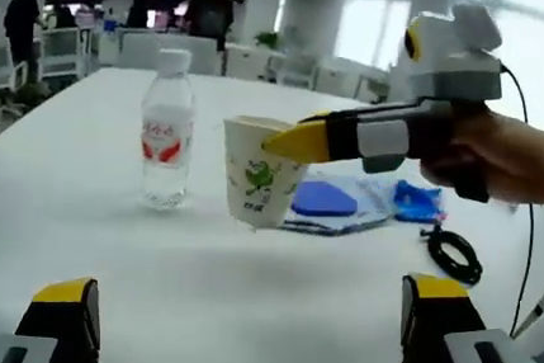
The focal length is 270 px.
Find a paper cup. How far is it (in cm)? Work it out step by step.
Pixel: (261, 178)
Opposite edges: (226, 173), (304, 170)
Span in pixels = √((304 − 226)² + (173 − 170)²) = 78 px
Real span ≈ 6.2 cm
Distance from the camera = focal length × real span ÷ span in pixels = 270 × 6.2 ÷ 78 = 21.5 cm
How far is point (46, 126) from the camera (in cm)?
43.8
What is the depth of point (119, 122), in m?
0.507
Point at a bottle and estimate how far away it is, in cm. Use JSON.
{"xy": [169, 108], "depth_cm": 25.0}
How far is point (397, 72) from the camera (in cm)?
134.6
